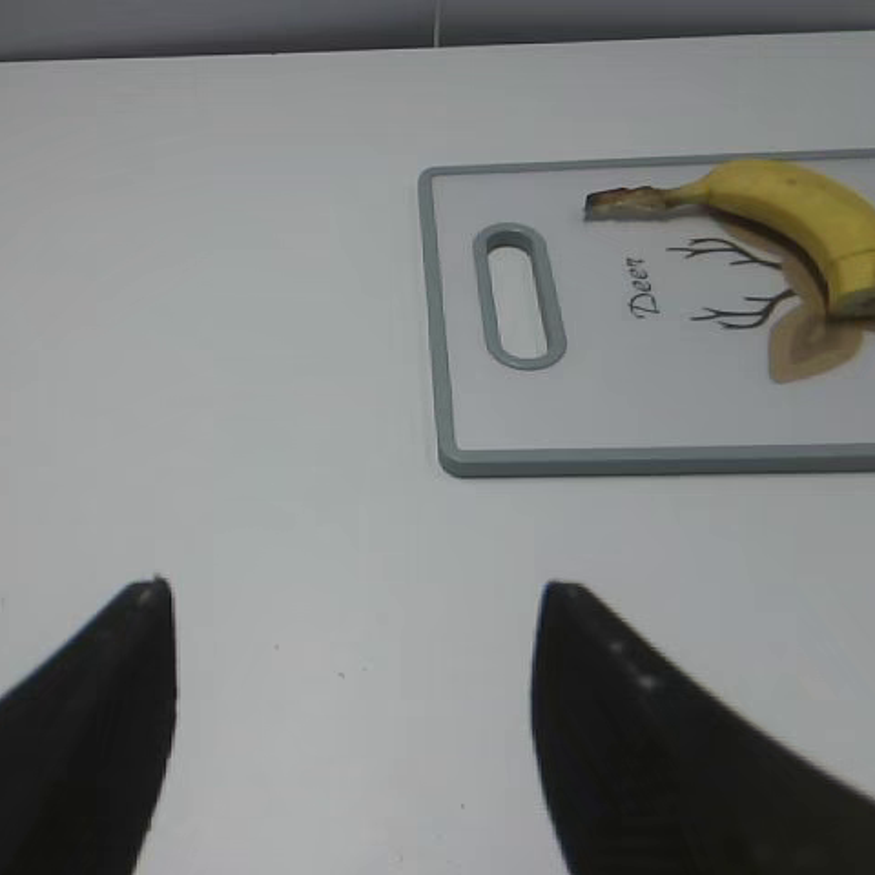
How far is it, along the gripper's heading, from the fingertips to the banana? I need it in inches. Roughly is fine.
Something like 14 in.
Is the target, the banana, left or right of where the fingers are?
Right, judging by the image.
